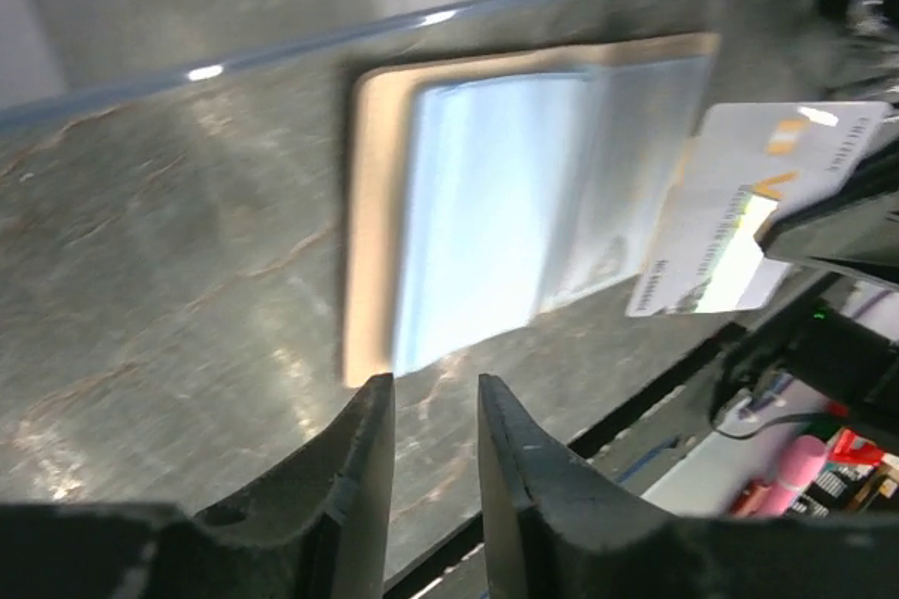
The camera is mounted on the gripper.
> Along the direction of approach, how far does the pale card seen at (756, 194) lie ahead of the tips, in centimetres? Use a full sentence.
Depth-wise, along the approach, the pale card seen at (756, 194) lies in front of the fingers by 7.7 centimetres.
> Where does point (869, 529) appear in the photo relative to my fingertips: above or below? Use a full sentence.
Point (869, 529) appears below the fingertips in the photo.
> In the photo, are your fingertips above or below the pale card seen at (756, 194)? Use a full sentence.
In the photo, the fingertips are below the pale card seen at (756, 194).
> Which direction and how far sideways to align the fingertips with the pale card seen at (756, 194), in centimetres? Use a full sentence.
For the fingers to line up with the pale card seen at (756, 194), the hand should shift 10.2 centimetres to the right.
